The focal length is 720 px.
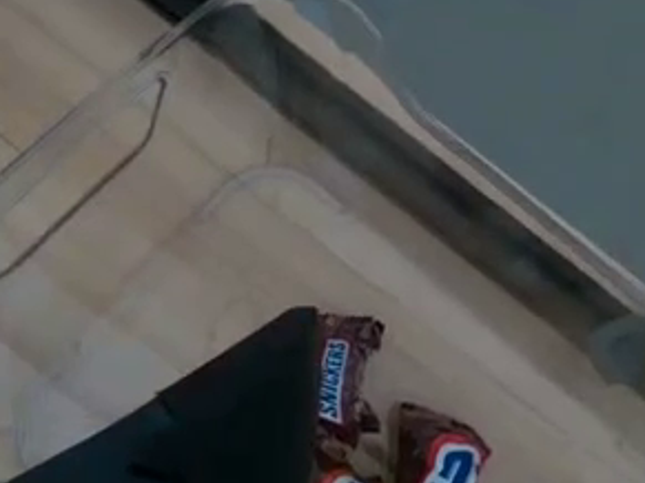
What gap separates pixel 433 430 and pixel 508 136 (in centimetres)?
98.7

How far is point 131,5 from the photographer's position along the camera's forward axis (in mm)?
302

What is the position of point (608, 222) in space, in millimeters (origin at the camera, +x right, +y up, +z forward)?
(476, 31, 1156)

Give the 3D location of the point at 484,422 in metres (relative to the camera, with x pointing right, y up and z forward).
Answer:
(0.063, -0.069, 0.275)

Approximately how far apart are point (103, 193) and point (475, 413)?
16.4cm

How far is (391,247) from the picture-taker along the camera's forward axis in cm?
28.7

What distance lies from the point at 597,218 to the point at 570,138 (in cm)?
14.5

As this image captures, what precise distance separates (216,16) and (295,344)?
228 mm

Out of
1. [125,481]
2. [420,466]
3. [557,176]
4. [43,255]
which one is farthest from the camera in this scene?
[557,176]

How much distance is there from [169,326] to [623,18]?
124.0 cm

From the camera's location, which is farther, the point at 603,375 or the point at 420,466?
the point at 603,375

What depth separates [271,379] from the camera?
8.4cm

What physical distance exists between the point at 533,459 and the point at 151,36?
0.226 metres

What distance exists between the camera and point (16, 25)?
29.5cm

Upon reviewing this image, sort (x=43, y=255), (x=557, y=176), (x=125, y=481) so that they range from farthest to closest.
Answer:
(x=557, y=176) → (x=43, y=255) → (x=125, y=481)

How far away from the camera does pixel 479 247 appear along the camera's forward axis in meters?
0.288

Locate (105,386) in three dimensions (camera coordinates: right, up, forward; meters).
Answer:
(-0.075, -0.051, 0.265)

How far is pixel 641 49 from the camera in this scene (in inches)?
49.08

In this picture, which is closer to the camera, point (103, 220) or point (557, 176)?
point (103, 220)

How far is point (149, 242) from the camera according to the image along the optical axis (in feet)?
0.916

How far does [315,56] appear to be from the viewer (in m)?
0.290

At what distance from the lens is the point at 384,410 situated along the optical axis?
0.895 ft

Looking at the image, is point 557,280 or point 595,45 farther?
point 595,45
